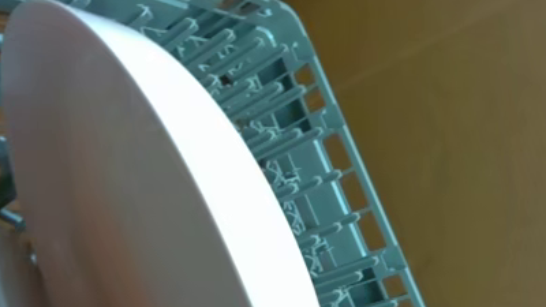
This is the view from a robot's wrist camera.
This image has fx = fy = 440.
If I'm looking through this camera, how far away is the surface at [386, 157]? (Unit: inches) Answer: Estimated at 22.3 inches.
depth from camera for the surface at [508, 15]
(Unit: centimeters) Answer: 48.6 centimeters from the camera.
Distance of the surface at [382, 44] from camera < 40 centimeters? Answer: No.
